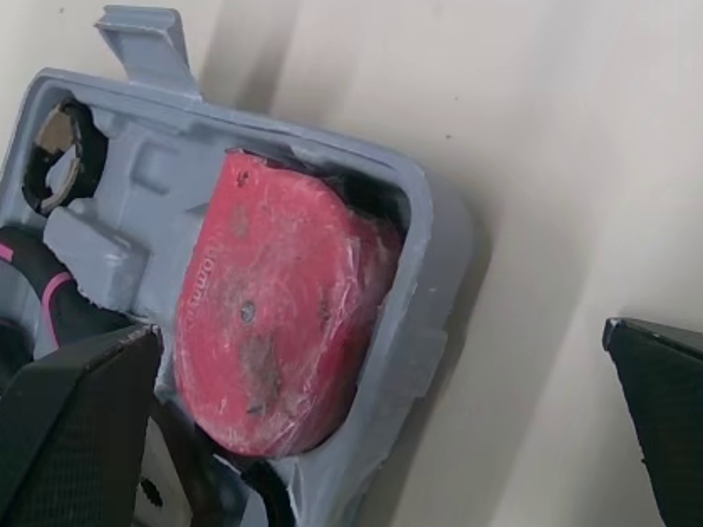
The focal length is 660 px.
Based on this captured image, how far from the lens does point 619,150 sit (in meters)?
0.11

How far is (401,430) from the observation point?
0.437 ft

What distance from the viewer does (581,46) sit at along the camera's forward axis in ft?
0.39

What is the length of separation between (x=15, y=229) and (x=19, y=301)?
3.2cm

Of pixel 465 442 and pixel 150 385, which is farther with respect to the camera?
pixel 465 442

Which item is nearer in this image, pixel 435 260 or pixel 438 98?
pixel 435 260

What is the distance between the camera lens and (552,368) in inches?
4.57

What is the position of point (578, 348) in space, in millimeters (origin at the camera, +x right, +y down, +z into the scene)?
(38, 14, 113)

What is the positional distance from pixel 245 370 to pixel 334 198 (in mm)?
38

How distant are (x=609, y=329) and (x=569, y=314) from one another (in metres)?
0.01

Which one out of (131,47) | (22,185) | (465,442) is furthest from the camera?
(22,185)

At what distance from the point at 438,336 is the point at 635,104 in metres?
0.05

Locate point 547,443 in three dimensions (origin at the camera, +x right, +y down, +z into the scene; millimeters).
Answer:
(34, 31, 115)

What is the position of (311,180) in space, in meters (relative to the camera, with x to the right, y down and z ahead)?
(-0.008, -0.016, 0.128)

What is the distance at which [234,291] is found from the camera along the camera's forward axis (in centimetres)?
13.7

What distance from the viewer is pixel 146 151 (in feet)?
0.66

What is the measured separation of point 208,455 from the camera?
0.501ft

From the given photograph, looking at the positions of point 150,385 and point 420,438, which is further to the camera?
point 420,438

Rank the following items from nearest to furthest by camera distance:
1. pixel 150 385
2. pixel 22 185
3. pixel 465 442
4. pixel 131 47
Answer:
1. pixel 150 385
2. pixel 465 442
3. pixel 131 47
4. pixel 22 185

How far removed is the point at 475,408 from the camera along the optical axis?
12.5 cm

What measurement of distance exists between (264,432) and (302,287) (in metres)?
0.03

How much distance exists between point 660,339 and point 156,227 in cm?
14.1

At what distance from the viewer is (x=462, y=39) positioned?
0.451ft
